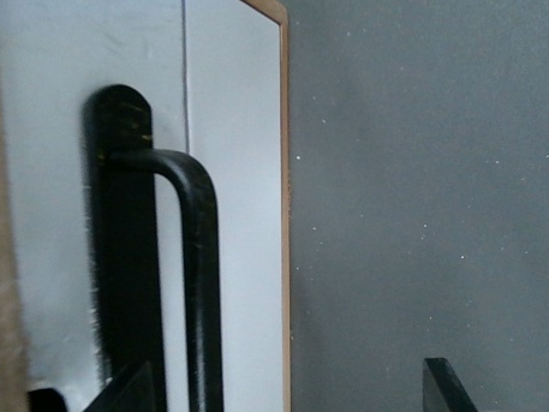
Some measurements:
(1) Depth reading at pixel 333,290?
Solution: 30.8 centimetres
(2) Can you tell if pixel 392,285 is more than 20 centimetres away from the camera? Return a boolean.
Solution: true
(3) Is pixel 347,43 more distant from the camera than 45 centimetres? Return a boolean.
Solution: false
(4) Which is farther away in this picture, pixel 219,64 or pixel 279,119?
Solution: pixel 279,119
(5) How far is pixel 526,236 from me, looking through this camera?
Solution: 25.7 centimetres
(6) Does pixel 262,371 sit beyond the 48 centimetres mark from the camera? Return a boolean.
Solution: false
